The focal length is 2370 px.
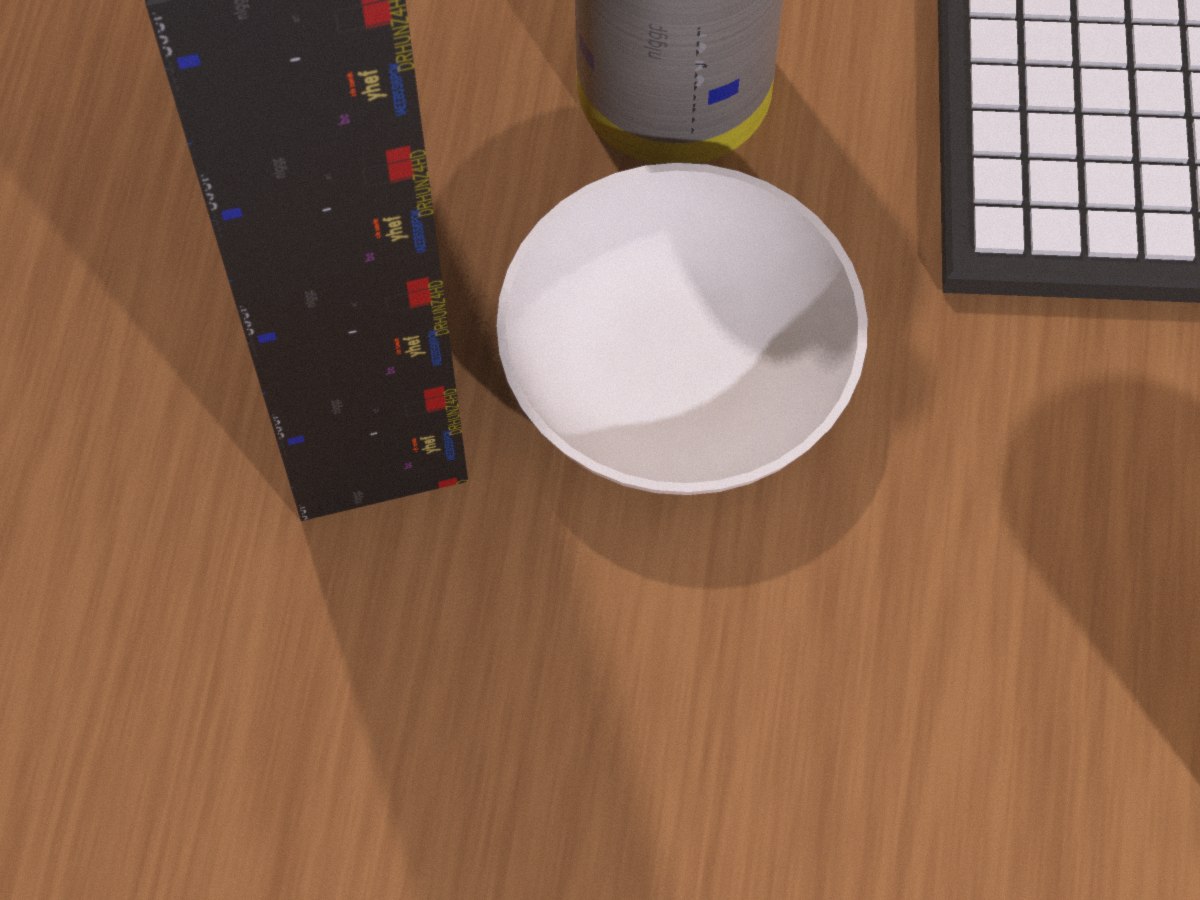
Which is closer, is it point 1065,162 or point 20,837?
point 20,837

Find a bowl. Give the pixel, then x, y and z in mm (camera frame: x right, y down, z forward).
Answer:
(682, 328), at (28, -41, 797)

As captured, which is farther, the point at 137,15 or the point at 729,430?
the point at 137,15

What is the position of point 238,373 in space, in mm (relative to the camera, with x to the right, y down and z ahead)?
(-121, -26, 794)

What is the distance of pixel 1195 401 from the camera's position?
78.9 centimetres

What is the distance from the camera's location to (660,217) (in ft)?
2.627

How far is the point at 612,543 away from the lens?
0.769 metres

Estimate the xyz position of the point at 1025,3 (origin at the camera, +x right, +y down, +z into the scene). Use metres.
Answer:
(0.150, -0.157, 0.835)

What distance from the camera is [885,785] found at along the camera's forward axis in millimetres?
735

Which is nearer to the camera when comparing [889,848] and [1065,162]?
[889,848]

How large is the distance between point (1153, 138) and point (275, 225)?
346mm

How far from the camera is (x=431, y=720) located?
0.744m

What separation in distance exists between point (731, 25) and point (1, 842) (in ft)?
1.124

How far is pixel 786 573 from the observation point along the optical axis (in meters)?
0.764

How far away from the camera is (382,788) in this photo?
73.5 centimetres

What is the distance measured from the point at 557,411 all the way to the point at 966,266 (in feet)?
0.482

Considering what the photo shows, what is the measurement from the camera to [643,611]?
2.489 feet

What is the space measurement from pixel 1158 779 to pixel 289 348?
0.300 m
